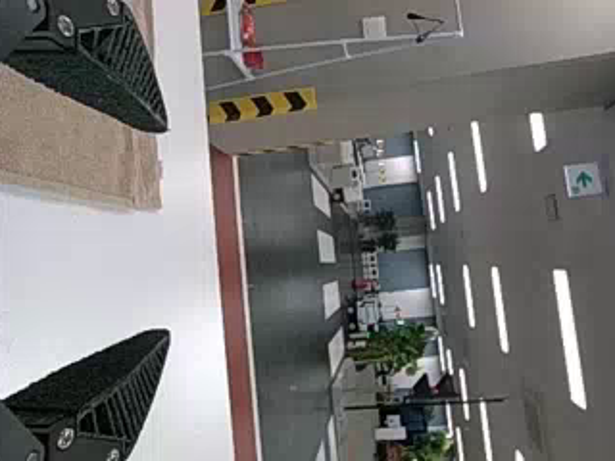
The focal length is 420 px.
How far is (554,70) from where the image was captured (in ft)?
6.99

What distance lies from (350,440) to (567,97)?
675.4 cm

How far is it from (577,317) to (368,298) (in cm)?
659.7

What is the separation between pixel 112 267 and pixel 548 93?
8.871 feet

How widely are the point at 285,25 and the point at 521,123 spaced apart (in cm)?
314.8

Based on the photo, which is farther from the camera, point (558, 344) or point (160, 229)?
point (558, 344)

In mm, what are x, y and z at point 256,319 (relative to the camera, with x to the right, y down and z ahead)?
(-413, 734, 3456)

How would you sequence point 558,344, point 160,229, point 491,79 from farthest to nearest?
1. point 558,344
2. point 491,79
3. point 160,229

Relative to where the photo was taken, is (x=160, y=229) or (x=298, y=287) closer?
(x=160, y=229)

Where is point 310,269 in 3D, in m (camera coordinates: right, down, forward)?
(0.049, 0.556, 5.902)

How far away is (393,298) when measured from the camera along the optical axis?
9949 mm

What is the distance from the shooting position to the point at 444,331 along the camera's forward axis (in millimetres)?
9638

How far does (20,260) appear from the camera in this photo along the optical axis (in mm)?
344

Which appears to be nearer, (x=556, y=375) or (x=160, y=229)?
(x=160, y=229)

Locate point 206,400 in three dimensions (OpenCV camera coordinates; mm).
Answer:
(-148, 251, 624)

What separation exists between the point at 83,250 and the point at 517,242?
17.446 feet

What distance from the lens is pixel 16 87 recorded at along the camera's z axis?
0.35m

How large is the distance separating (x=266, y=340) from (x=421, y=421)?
8755mm

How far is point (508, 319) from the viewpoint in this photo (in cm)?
577.3

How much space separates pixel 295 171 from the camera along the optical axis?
223.55 inches

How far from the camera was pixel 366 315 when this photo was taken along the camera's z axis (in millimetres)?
9688

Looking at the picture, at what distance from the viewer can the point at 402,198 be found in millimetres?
10171

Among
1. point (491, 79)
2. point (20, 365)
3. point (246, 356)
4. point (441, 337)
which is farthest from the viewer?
point (441, 337)
